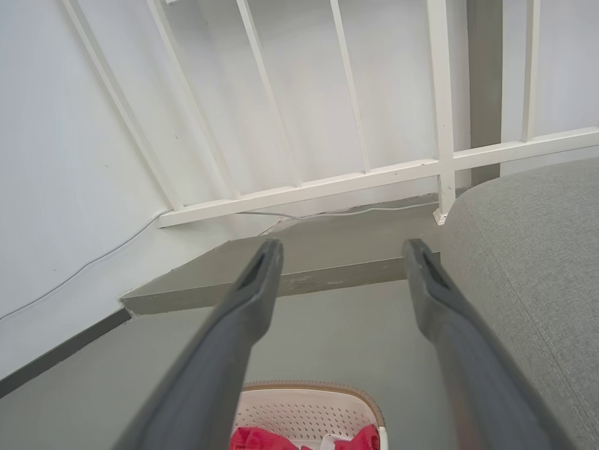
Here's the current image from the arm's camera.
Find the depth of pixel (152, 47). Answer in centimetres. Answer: Maybe 86.1 centimetres.
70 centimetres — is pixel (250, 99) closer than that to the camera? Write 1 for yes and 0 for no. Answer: 0
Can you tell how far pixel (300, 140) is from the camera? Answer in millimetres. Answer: About 1051 millimetres from the camera.
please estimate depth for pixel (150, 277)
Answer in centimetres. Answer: Its depth is about 103.0 centimetres.
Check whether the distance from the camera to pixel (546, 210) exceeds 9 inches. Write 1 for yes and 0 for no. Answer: 1
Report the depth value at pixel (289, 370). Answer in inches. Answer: 25.9 inches, roughly.
